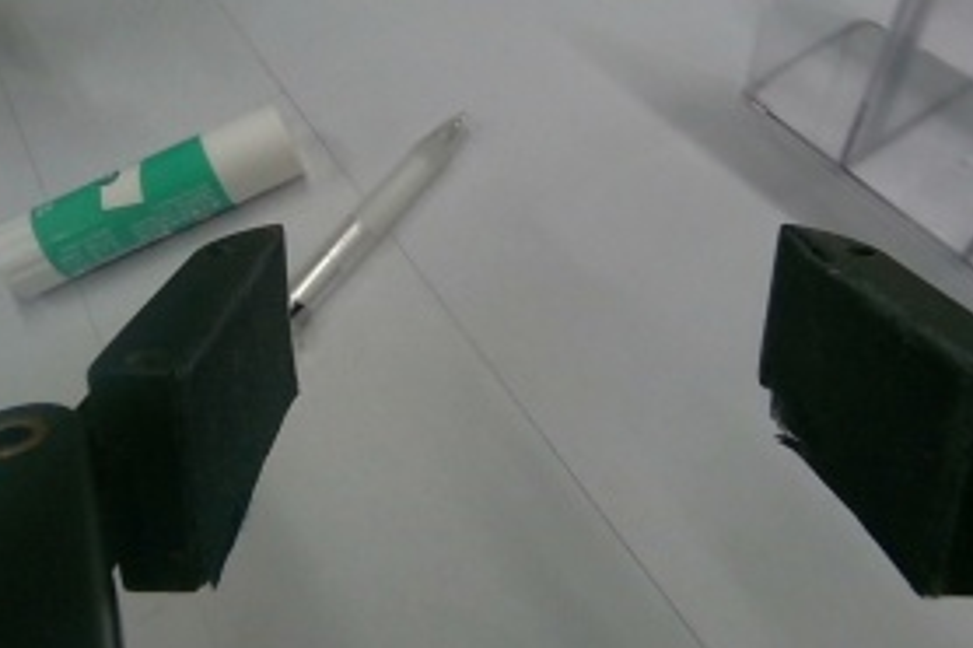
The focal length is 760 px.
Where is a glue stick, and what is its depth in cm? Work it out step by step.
Position in the image: (232, 162)
Endpoints: (128, 169), (158, 236)
Size in pixels = sqrt((158 - 128)^2 + (236 - 169)^2) = 73 px
Physical size: about 2.2 cm
Depth = focal length * physical size / size in pixels = 760 * 2.2 / 73 = 22.9 cm
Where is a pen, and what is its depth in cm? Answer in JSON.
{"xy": [393, 197], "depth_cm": 24.1}
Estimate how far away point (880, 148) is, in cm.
20.6
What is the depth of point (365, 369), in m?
0.213
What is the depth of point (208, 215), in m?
0.245
